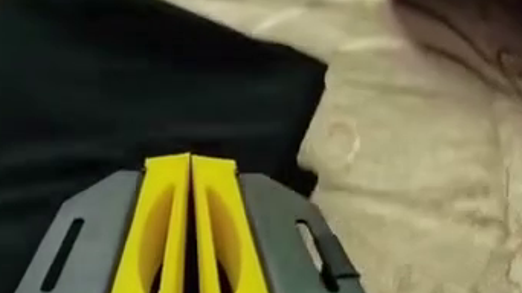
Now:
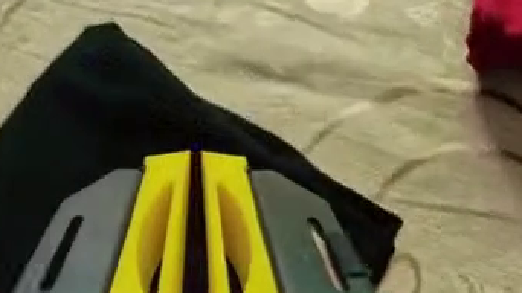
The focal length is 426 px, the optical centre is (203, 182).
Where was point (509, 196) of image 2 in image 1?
[429, 76]
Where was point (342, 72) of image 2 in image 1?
out of view
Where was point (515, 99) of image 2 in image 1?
[425, 6]
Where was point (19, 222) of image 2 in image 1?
out of view
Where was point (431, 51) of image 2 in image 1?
out of view
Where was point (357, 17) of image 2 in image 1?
out of view
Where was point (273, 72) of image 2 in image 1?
out of view
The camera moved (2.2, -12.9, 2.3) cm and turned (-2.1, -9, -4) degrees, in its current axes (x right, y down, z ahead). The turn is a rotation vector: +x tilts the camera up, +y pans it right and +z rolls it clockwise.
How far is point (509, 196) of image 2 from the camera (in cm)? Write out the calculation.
Same point in image 1: (429, 76)
Lens distortion: too large to triangulate
Depth ≈ 37.0 cm
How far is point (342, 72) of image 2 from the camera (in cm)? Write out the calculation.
Same point in image 1: out of view, so can't triangulate
Depth ≈ 44.5 cm
